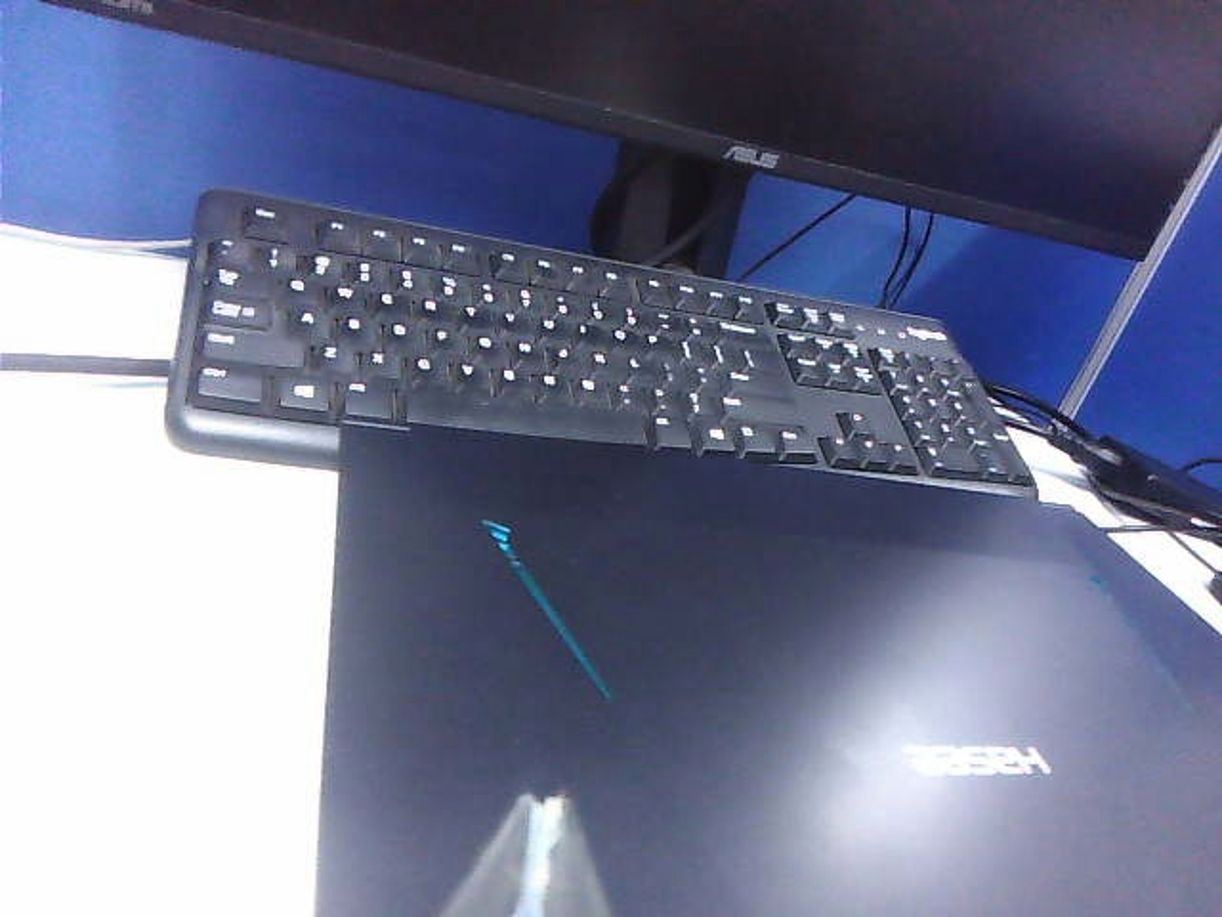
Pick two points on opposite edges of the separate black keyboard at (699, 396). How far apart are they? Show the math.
Actual size ≈ 43.0 cm
Edges: (184, 316), (1013, 446)
Apparent size = sqrt((1013 - 184)^2 + (446 - 316)^2) = 839 px
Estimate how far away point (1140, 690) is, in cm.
30.9
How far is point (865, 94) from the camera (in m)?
0.441
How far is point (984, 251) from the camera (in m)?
0.713
